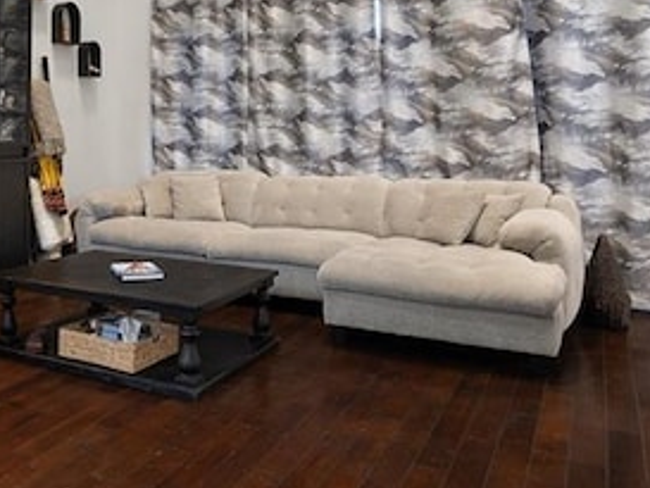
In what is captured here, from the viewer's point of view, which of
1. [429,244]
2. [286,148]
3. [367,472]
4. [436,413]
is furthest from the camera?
[286,148]

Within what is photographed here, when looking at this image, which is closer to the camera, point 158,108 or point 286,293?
point 286,293

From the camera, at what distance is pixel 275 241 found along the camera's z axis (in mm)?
4662

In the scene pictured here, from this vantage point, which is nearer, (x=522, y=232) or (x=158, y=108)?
(x=522, y=232)

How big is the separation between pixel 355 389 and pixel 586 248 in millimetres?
2241

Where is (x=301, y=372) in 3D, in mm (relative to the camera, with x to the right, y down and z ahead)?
(-136, 577, 3576)

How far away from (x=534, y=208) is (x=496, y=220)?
0.69 feet

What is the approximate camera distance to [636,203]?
4943 millimetres

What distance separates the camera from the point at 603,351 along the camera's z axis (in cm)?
421

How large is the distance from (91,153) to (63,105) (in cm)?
54

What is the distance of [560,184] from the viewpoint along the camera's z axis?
199 inches

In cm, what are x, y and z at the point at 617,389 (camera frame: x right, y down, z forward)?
(120, 59, 365)

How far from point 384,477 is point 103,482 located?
2.98 feet

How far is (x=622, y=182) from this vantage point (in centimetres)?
498

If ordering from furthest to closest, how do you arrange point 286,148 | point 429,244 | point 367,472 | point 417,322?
1. point 286,148
2. point 429,244
3. point 417,322
4. point 367,472

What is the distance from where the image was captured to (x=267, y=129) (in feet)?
18.4

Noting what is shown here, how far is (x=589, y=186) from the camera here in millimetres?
5013

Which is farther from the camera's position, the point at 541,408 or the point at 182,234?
the point at 182,234

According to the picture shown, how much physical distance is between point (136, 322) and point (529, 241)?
1.99 m

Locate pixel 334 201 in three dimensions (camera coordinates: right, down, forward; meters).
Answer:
(0.04, -0.30, 5.06)

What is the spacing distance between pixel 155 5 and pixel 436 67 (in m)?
2.36

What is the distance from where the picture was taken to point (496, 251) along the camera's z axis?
428 cm

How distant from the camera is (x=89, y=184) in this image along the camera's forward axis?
5.97 metres
